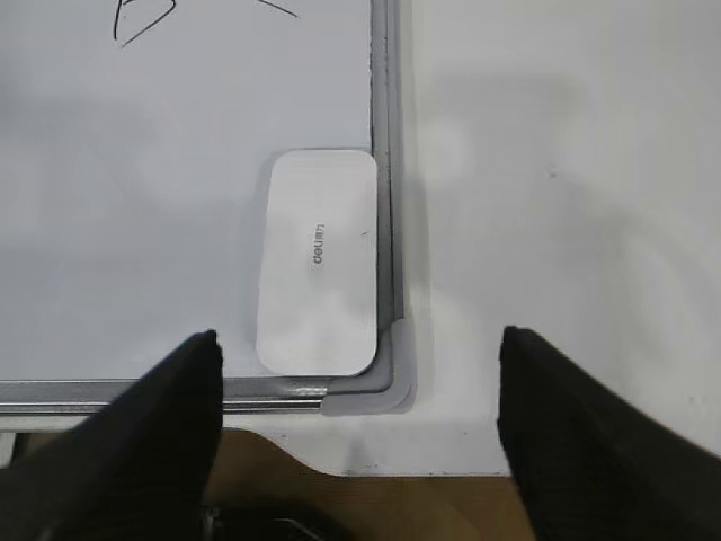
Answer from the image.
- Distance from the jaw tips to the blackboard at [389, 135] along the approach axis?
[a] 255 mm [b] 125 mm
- a
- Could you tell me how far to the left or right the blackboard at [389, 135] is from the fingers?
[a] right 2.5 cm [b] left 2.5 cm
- a
